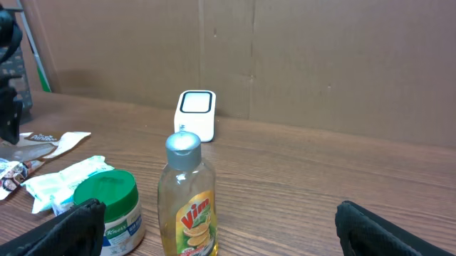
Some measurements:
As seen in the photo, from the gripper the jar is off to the left.
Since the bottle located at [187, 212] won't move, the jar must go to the right in the image to meet it.
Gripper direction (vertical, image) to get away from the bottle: up.
